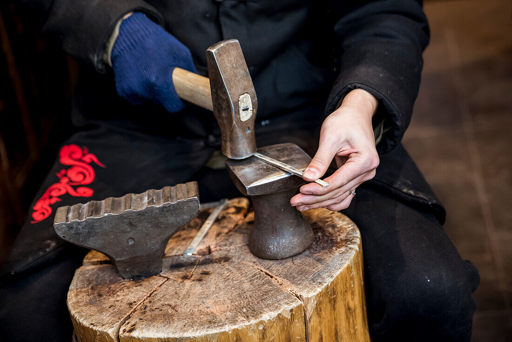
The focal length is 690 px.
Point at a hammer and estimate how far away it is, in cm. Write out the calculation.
Pixel: (225, 96)
Opposite edges: (207, 49), (247, 157)
Span in pixels = √((247 - 207)² + (157 - 49)²) = 115 px
Physical span ≈ 11.9 cm
Depth = focal length × physical span / span in pixels = 690 × 11.9 / 115 = 71.4 cm
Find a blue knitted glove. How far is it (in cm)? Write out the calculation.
Pixel: (148, 62)
Opposite edges: (131, 15), (171, 112)
Span in pixels = √((171 - 131)² + (112 - 15)²) = 105 px
Physical span ≈ 12.5 cm
Depth = focal length × physical span / span in pixels = 690 × 12.5 / 105 = 82.1 cm
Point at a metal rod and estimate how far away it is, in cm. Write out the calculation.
Pixel: (286, 167)
Opposite edges: (254, 153), (328, 185)
Span in pixels = √((328 - 254)² + (185 - 153)²) = 81 px
Physical span ≈ 8.3 cm
Depth = focal length × physical span / span in pixels = 690 × 8.3 / 81 = 70.7 cm
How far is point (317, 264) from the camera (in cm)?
71.5
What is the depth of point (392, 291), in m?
0.752
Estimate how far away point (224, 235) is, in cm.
79.6
